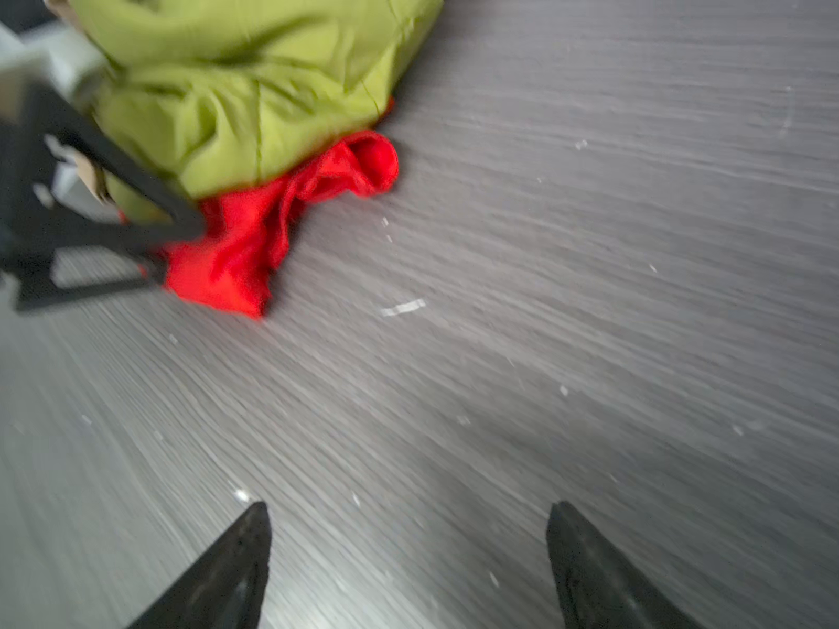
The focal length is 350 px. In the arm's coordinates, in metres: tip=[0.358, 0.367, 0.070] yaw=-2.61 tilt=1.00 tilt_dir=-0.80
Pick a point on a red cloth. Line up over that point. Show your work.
Red cloth: at (223, 267)
Where the gripper would land: (455, 518)
Gap right in the picture: about -0.119 m
Gap up in the picture: about 0.119 m
Picture right, in the arm's axes = (cos(yaw), sin(yaw)) = (cos(-2.61), sin(-2.61)) = (-0.862, -0.507)
Picture up, in the arm's axes = (-sin(yaw), cos(yaw)) = (0.507, -0.862)
Move = gap right * picture right + gap up * picture up = -0.119 * (-0.862, -0.507) + 0.119 * (0.507, -0.862) = (0.163, -0.042) m
Target = tip + move = (0.358, 0.367) + (0.163, -0.042) = (0.521, 0.325) m
Length of the move = sqrt(0.163^2 + (-0.042)^2) = 0.168 m
Lined up before the move (within 0.02 m)? 0.168 >= 0.02, so no
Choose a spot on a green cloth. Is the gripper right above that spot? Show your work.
Green cloth: at (237, 86)
Where the gripper would land: (455, 518)
Gap right in the picture: about -0.093 m
Gap up in the picture: about 0.200 m
Picture right, in the arm's axes = (cos(yaw), sin(yaw)) = (cos(-2.61), sin(-2.61)) = (-0.862, -0.507)
Picture up, in the arm's axes = (-sin(yaw), cos(yaw)) = (0.507, -0.862)
Move = gap right * picture right + gap up * picture up = -0.093 * (-0.862, -0.507) + 0.200 * (0.507, -0.862) = (0.182, -0.125) m
Target = tip + move = (0.358, 0.367) + (0.182, -0.125) = (0.540, 0.242) m
Length of the move = sqrt(0.182^2 + (-0.125)^2) = 0.221 m
Lined up (within 0.02 m)? 0.221 >= 0.02, so no
